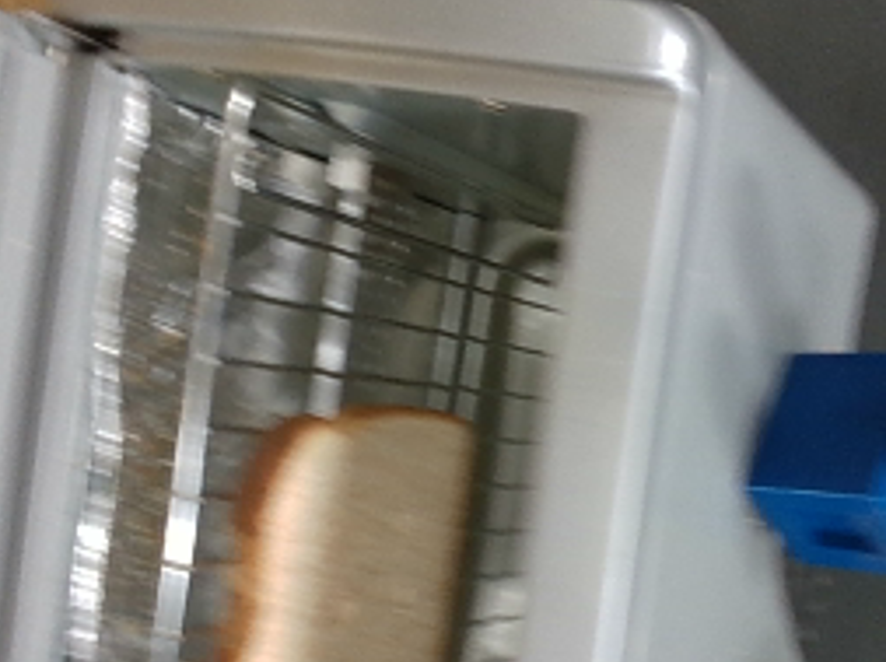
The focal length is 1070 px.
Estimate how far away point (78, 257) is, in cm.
29.8
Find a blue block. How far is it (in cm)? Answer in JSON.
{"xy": [831, 471], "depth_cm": 29.0}
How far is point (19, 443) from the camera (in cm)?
30.3
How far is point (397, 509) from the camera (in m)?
0.331
